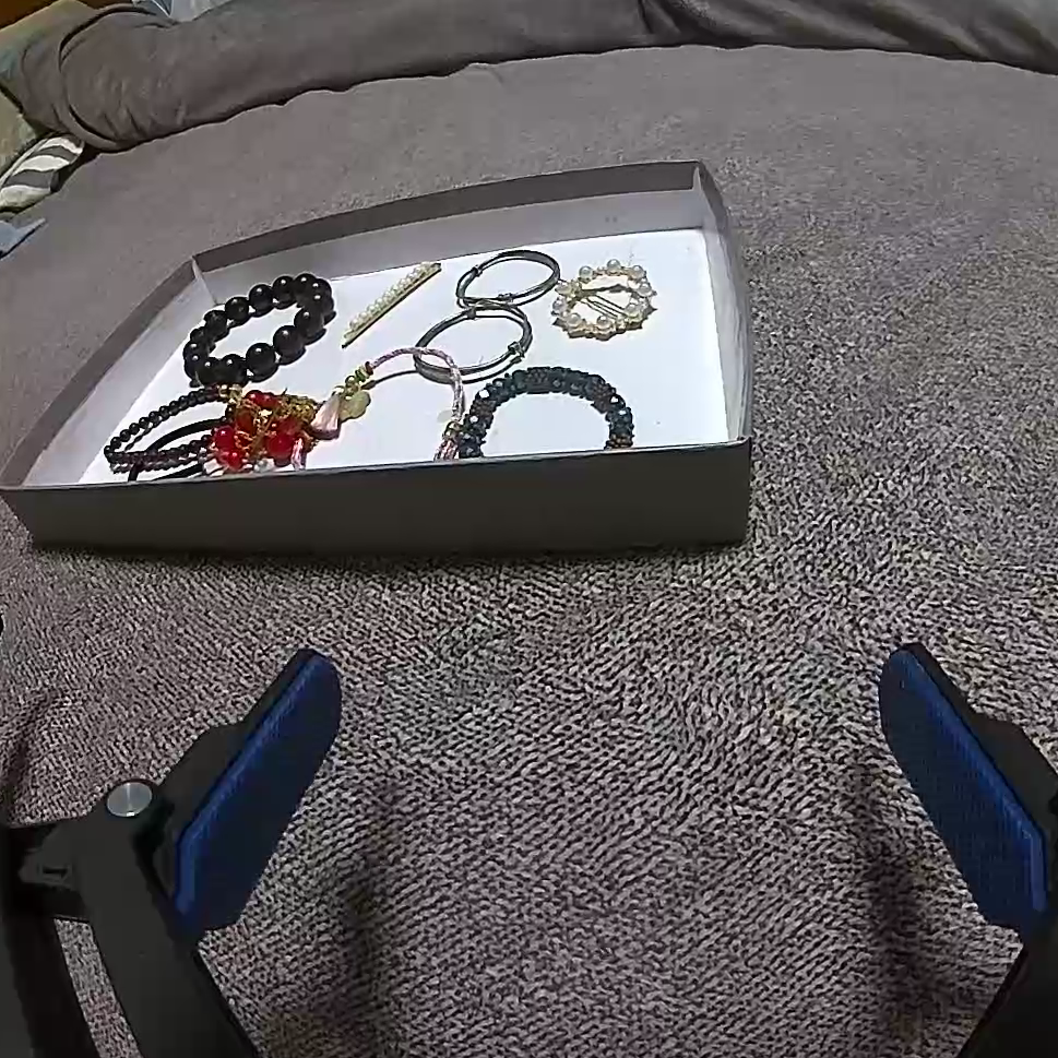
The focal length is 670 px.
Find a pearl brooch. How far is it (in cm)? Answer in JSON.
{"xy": [605, 300], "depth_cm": 26.0}
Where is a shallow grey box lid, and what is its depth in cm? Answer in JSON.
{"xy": [392, 513], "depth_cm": 17.5}
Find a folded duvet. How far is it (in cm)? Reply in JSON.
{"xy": [501, 8], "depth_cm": 63.3}
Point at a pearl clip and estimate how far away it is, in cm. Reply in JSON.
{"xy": [390, 301], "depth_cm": 29.6}
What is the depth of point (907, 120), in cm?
41.3
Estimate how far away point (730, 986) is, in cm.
10.7
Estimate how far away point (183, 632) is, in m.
0.176
